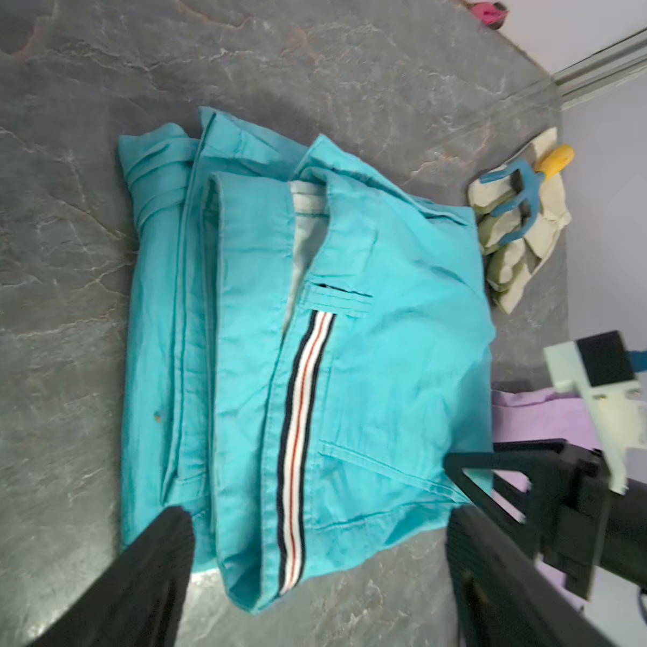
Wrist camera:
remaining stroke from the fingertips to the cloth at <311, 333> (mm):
118
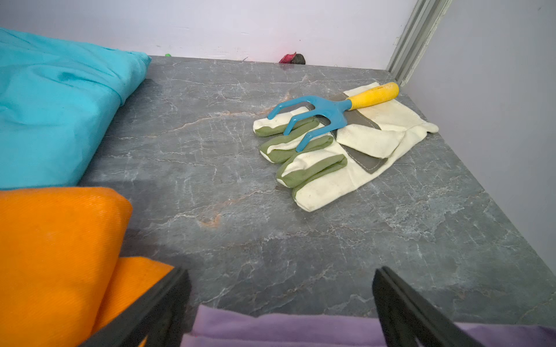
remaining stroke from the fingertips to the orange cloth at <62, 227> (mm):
28
